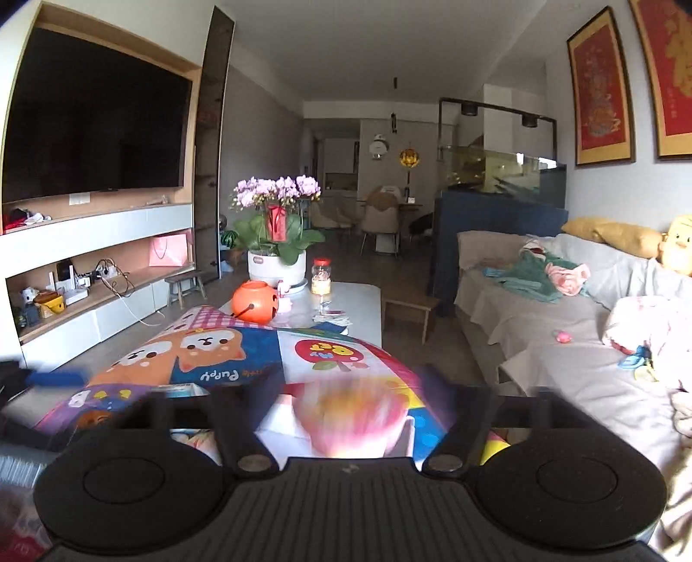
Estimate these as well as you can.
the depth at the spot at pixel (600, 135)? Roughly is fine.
1.4 m
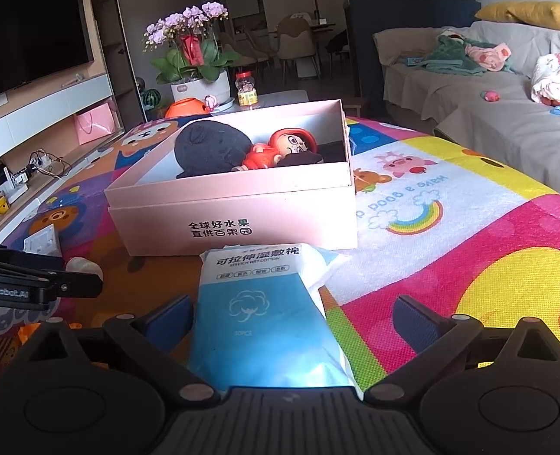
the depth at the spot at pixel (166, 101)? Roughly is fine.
3.2 m
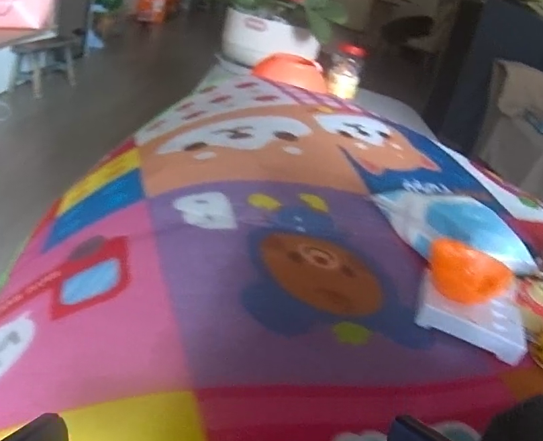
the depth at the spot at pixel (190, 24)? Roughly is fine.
4.1 m
